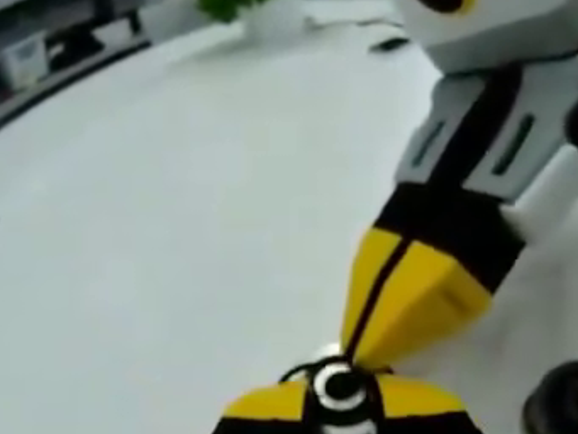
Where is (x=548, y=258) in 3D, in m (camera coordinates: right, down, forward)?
(0.146, 0.024, 0.166)

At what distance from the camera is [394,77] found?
427 millimetres

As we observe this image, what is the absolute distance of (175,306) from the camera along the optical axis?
189 millimetres

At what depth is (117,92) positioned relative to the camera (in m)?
0.624

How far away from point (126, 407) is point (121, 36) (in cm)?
251.3

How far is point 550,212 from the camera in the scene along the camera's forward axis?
0.083 metres

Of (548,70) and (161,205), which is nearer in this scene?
(548,70)

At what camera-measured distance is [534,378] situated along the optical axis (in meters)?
0.118

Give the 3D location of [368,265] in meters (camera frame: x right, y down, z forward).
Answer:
(0.028, 0.017, 0.126)

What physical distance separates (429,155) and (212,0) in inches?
26.79

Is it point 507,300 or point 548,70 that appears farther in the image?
point 507,300

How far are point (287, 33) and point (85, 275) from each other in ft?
2.155

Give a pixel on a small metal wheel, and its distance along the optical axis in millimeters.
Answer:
(338, 385), 122 millimeters

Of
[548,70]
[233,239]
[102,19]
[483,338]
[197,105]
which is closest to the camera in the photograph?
[548,70]

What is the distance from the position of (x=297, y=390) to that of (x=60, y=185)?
362mm

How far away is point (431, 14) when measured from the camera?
115 millimetres

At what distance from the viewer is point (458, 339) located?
144 mm

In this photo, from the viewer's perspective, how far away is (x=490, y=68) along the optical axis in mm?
122
